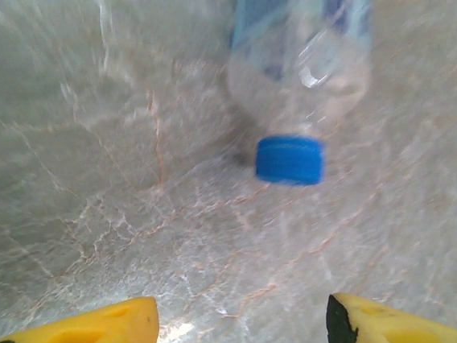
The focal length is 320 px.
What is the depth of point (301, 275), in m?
0.199
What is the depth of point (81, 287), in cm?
12.1
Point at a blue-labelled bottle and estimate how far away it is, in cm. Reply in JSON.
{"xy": [300, 64], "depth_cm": 13.1}
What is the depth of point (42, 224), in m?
0.113
